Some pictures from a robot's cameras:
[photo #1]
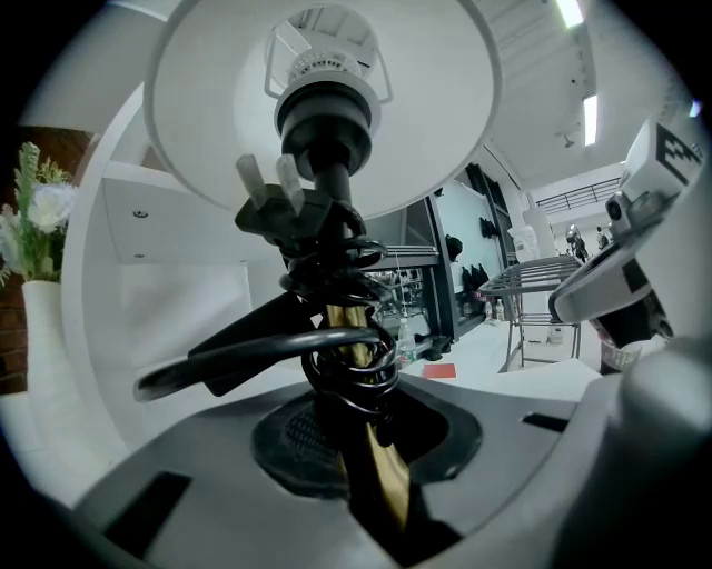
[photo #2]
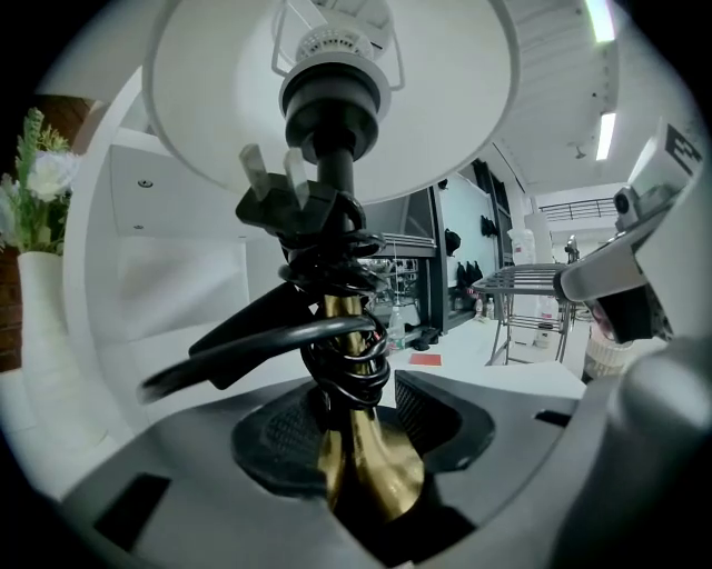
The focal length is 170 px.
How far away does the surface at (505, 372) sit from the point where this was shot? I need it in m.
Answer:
~0.19 m
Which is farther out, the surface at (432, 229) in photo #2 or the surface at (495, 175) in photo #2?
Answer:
the surface at (495, 175) in photo #2
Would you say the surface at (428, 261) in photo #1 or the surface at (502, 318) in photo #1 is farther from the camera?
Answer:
the surface at (502, 318) in photo #1
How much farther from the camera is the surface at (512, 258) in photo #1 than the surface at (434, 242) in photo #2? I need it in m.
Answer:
0.92 m
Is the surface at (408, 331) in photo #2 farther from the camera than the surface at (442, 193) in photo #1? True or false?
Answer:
false
